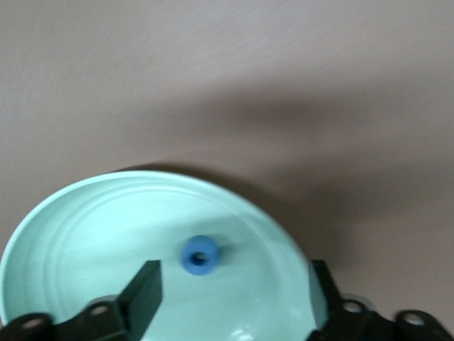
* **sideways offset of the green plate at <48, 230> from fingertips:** left by 113 millimetres
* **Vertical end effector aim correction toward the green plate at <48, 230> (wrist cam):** up
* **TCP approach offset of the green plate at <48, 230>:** 18 millimetres
